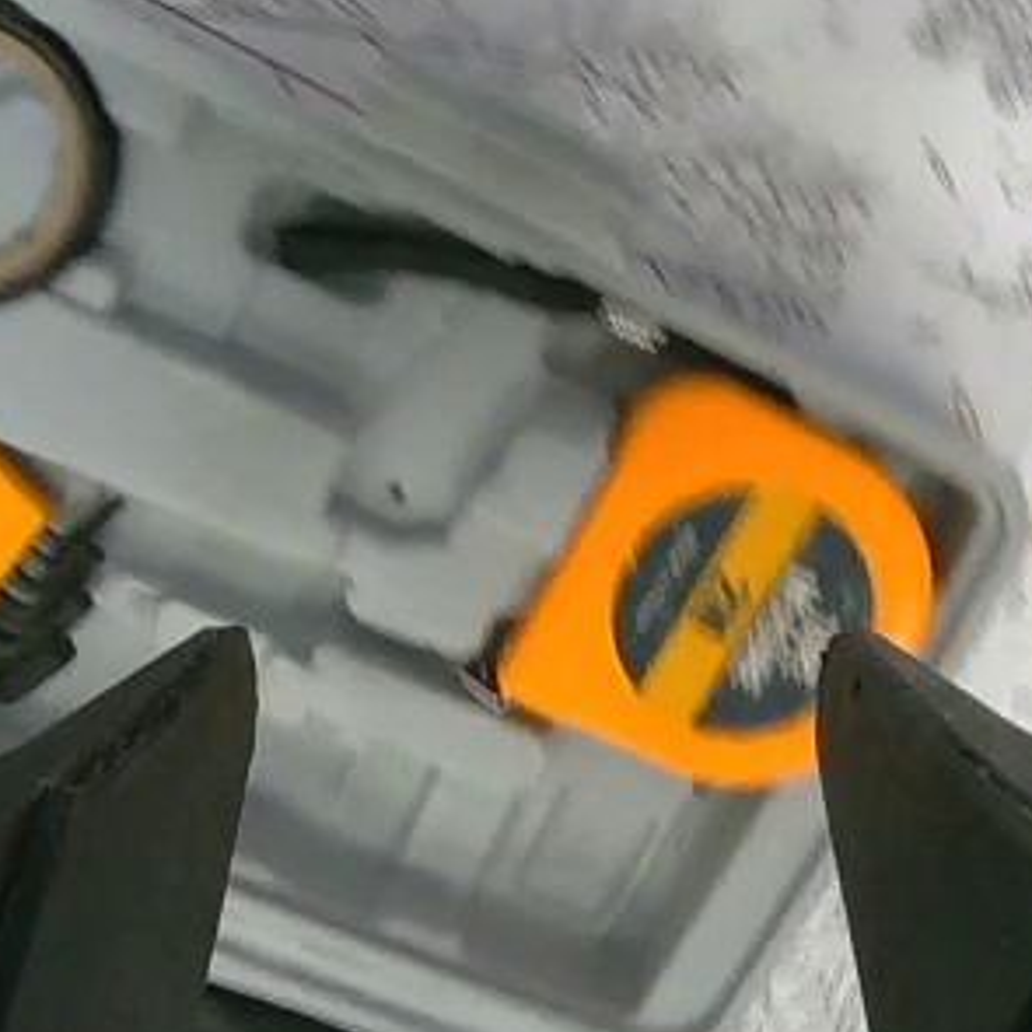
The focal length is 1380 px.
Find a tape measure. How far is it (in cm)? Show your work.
Location: (746, 536)
Opposite edges: (647, 758), (828, 434)
Apparent size = sqrt((828 - 647)**2 + (758 - 434)**2) = 371 px
Actual size ~ 5.7 cm
Depth = focal length * actual size / apparent size = 1380 * 5.7 / 371 = 21.2 cm
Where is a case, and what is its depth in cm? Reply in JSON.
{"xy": [491, 893], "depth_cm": 24.9}
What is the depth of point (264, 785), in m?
0.235
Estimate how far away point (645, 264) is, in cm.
22.3
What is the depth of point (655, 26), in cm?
21.3
